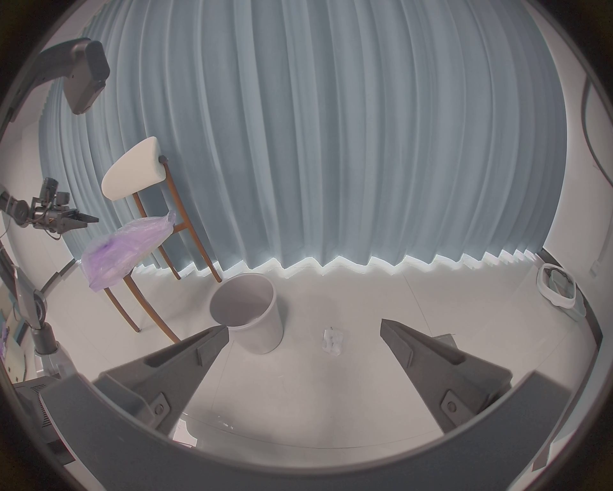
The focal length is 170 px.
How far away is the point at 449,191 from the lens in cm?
59.1

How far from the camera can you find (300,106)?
47.9 cm

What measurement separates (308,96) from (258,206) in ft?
1.745

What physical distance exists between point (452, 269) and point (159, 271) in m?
1.970

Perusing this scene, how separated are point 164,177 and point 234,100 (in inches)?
17.39

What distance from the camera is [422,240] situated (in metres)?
0.749

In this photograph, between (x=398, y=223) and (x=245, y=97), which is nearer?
(x=245, y=97)

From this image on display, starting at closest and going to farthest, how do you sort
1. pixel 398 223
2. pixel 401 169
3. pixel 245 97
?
pixel 245 97
pixel 401 169
pixel 398 223

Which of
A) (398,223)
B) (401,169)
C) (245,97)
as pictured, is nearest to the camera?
(245,97)

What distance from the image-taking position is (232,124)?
54.2cm

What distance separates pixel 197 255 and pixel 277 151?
2.450 ft

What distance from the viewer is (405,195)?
25.00 inches

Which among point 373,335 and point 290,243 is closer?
point 373,335

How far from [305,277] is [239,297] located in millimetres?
352

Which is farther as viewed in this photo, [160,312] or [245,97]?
[160,312]

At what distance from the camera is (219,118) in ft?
1.704

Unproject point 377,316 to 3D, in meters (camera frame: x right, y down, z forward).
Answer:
(0.297, 0.291, 0.623)

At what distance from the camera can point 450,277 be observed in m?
0.742

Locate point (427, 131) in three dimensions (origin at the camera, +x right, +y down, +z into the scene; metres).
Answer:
(0.481, -0.453, 0.474)

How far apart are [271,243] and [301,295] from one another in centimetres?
32.4

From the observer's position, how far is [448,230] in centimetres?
69.9

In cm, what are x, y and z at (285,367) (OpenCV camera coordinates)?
(-6.8, 40.7, 47.8)

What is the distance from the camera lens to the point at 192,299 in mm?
754
